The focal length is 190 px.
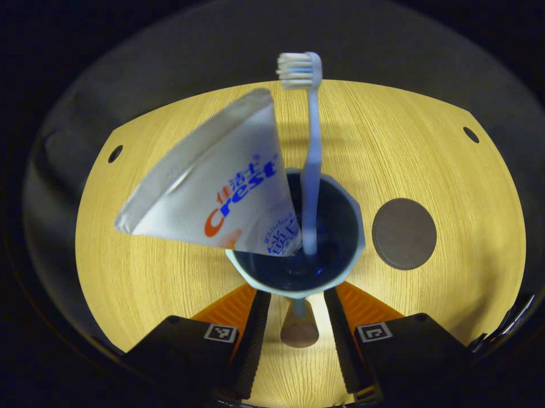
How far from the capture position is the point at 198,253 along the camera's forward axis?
207mm

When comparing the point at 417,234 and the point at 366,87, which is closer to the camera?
the point at 417,234

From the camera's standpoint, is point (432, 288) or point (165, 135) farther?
point (165, 135)

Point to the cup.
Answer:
(353, 227)

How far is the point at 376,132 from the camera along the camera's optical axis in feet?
0.763

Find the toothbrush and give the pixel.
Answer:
(311,153)

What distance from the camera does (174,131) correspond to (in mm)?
307

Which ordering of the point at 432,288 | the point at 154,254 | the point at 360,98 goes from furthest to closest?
the point at 360,98 > the point at 154,254 > the point at 432,288

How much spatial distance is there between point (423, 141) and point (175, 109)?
1.748 feet

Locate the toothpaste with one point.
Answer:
[212, 187]

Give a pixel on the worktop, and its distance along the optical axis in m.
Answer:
(161,283), 0.198 m

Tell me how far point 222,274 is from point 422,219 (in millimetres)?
262

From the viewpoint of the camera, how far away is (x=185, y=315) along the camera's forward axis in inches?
6.98

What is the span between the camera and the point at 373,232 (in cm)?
18.1

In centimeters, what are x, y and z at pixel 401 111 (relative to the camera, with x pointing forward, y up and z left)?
(24.8, 21.6, -24.7)

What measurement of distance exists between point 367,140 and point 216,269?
28.7 cm

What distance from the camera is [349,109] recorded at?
25.9 centimetres

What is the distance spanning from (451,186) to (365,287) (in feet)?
0.744

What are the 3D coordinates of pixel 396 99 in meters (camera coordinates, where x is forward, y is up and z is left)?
(0.262, 0.266, -0.257)

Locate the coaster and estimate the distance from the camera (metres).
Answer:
[403,234], 0.173 metres

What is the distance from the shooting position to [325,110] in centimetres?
26.4

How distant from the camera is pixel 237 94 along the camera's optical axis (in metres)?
0.320
